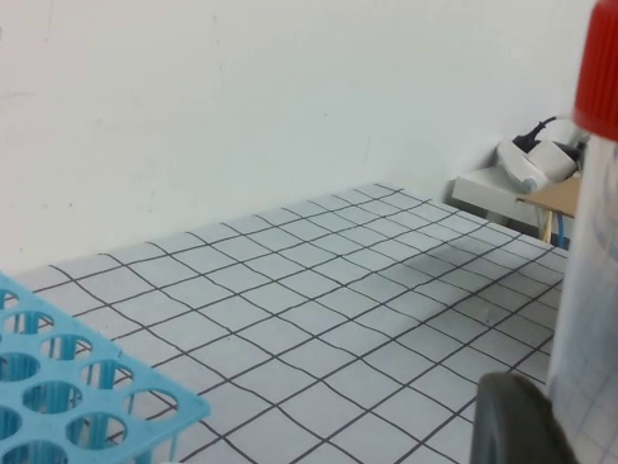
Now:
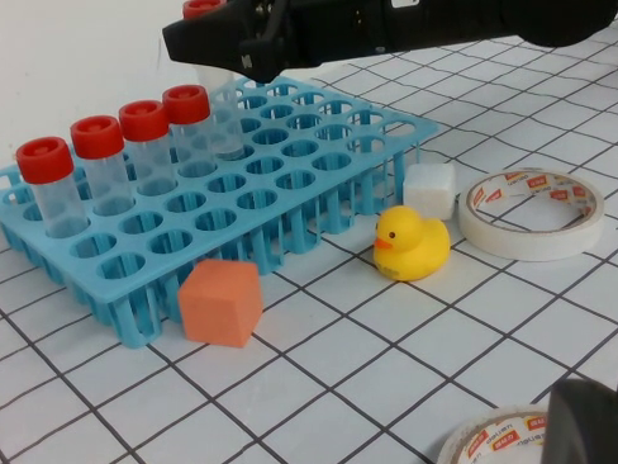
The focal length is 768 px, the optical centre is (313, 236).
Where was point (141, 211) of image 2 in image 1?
out of view
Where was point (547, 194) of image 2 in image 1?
out of view
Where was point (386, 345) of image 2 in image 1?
out of view
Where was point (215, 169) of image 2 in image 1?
out of view
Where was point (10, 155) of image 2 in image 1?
out of view
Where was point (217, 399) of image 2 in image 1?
out of view
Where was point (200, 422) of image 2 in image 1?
out of view
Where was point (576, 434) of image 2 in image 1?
on the gripper
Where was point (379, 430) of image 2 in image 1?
out of view
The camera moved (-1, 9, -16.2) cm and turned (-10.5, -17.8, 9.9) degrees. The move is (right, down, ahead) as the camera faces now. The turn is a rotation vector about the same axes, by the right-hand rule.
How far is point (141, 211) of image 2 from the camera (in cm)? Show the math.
In image 1: out of view, so can't triangulate
Depth: about 48.0 cm
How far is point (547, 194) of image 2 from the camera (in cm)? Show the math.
In image 1: out of view, so can't triangulate
Depth: about 54.3 cm
